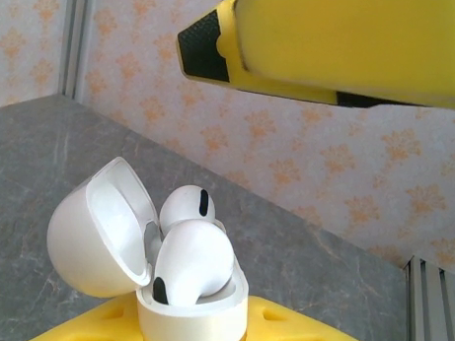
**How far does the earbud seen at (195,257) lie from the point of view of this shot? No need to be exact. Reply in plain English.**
From the viewpoint of this photo, the earbud seen at (195,257) is 0.07 m away.

